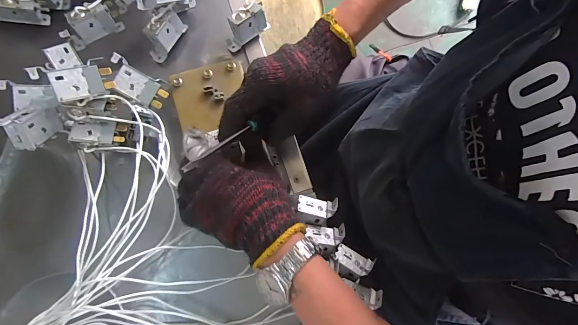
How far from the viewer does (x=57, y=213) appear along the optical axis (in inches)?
15.45

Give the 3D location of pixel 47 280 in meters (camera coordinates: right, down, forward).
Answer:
(-0.294, 0.143, 0.372)

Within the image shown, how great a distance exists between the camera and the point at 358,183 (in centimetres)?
40.4

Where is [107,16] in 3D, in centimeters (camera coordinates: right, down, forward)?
(-22.6, -18.1, 38.0)

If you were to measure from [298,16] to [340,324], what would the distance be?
1273 millimetres

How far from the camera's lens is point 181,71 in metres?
0.418

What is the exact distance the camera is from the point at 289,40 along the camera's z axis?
4.132 ft

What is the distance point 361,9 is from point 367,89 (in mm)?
188

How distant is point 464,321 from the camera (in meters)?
0.374

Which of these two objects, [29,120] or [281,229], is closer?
[281,229]

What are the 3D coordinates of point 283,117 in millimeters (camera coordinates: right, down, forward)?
(-6, -47, 319)

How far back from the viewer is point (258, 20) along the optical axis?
0.407 m

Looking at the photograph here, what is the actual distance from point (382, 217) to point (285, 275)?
6.15 inches

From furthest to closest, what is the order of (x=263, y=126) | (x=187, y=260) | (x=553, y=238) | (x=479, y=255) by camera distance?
(x=187, y=260)
(x=263, y=126)
(x=479, y=255)
(x=553, y=238)

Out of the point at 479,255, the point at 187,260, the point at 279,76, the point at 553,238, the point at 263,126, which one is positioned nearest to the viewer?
the point at 553,238

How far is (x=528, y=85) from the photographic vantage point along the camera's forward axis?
210 mm

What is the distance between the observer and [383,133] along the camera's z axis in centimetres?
38.6

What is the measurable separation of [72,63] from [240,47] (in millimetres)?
219

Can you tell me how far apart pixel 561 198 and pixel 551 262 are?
0.037m

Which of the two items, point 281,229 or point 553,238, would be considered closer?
point 553,238

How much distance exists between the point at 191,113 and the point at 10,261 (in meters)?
0.286

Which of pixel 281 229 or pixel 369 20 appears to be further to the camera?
pixel 369 20

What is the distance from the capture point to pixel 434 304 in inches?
14.34
